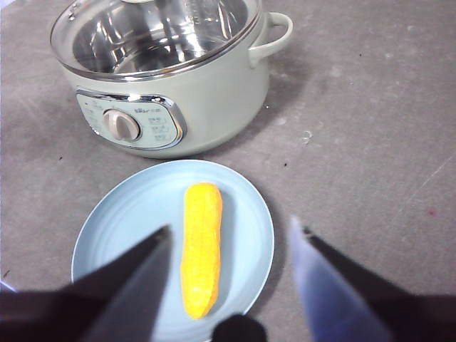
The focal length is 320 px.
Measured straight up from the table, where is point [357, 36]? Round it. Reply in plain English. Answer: It's 0 cm up.
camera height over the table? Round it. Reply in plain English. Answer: It's 31 cm up.
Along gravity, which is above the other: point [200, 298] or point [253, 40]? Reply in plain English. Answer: It's point [253, 40].
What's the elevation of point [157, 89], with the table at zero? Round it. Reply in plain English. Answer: It's 12 cm up.
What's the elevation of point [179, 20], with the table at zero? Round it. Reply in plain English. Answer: Its height is 8 cm.
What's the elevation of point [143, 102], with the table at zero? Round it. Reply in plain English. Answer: Its height is 11 cm.
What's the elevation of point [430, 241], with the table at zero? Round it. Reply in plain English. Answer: It's 0 cm up.
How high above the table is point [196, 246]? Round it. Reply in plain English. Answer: Its height is 3 cm.
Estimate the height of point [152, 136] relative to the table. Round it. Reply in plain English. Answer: It's 7 cm up.
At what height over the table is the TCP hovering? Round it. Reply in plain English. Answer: I'd estimate 19 cm.
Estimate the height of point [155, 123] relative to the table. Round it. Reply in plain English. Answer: It's 8 cm up.
